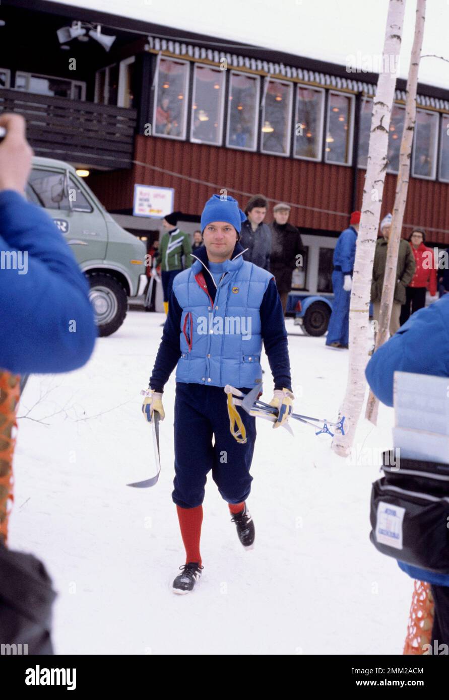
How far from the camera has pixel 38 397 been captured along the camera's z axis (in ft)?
22.6

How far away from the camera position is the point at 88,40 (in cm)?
1834

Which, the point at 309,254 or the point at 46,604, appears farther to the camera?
the point at 309,254

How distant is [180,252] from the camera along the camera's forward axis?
1186 cm

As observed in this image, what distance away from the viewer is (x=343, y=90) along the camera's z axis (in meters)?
20.8

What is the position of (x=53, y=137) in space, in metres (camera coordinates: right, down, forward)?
(-3.79, -4.72, 17.11)

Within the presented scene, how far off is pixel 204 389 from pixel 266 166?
54.5 feet

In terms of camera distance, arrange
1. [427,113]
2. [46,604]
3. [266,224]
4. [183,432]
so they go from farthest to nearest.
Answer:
[427,113], [266,224], [183,432], [46,604]

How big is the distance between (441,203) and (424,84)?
342 cm

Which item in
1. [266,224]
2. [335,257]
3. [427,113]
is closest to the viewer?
[266,224]

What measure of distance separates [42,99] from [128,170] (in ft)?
8.19

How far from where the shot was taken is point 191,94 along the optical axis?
1867 centimetres

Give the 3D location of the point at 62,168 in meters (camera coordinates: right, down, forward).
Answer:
(-2.06, -2.32, 9.85)

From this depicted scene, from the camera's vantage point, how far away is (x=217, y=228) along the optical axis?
398 cm

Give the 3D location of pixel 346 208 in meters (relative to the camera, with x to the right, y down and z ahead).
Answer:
(3.33, -3.86, 21.09)

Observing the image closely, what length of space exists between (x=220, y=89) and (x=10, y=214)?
1899cm

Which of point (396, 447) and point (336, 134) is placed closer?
point (396, 447)

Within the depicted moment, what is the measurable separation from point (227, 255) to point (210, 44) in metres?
15.5

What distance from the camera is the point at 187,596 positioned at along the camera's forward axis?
390cm

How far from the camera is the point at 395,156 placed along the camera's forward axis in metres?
22.4

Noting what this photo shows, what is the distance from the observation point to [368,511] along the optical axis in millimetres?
5262

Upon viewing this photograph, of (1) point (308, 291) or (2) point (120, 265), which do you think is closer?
(2) point (120, 265)

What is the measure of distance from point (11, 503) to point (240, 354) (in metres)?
2.61
